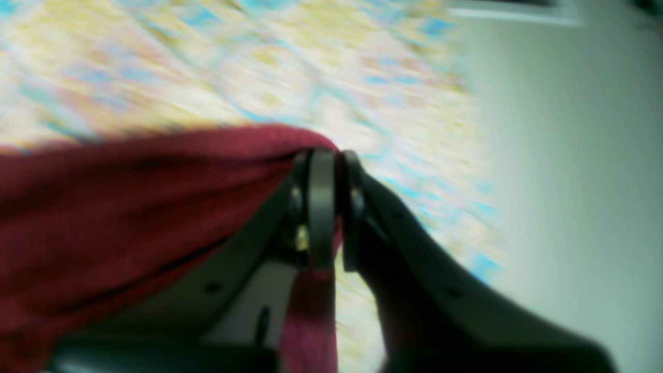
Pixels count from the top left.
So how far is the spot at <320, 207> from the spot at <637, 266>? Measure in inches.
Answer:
15.1
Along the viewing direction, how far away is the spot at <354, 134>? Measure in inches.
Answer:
9.9
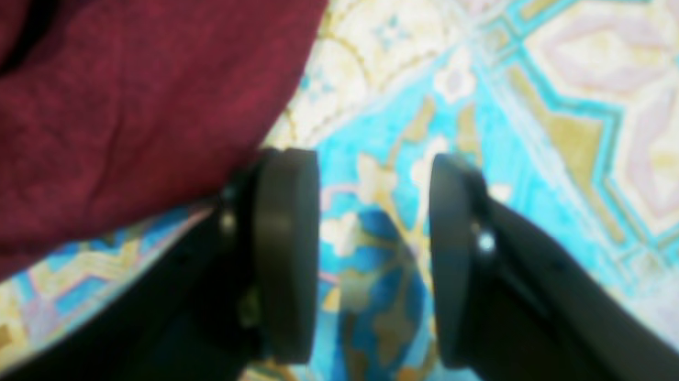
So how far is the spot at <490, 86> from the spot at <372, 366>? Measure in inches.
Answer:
3.4
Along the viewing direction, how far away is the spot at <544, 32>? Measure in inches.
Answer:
5.5
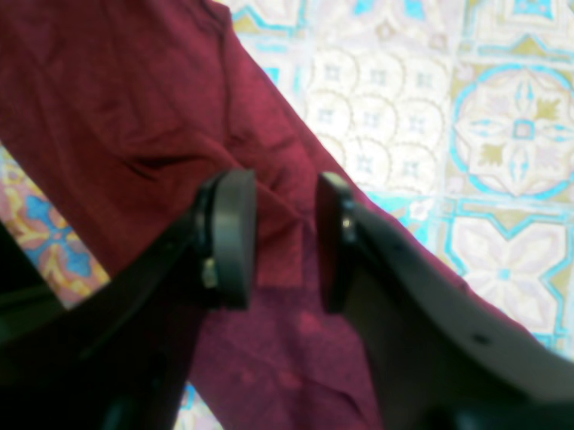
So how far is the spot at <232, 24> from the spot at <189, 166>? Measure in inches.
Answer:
3.8
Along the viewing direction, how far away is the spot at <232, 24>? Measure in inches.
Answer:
8.1
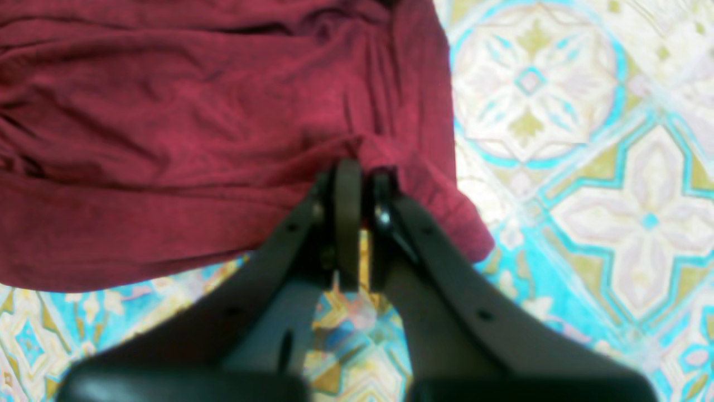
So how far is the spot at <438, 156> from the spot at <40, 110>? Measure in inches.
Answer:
8.9
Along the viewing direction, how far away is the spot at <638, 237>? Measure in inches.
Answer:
5.7
